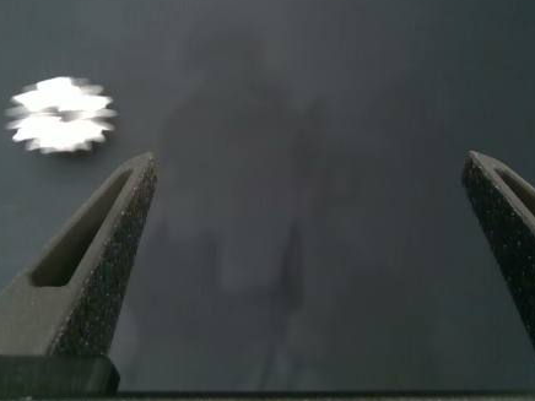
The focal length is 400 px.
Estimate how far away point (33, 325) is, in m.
0.067
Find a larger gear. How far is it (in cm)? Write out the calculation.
Location: (59, 117)
Edge pixels: (59, 78), (64, 151)
Size in pixels = √((64 - 59)² + (151 - 78)²) = 73 px
True size ≈ 5.3 cm
Depth = focal length · true size / size in pixels = 400 · 5.3 / 73 = 29.0 cm
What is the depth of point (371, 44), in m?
0.345
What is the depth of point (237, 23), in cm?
31.9
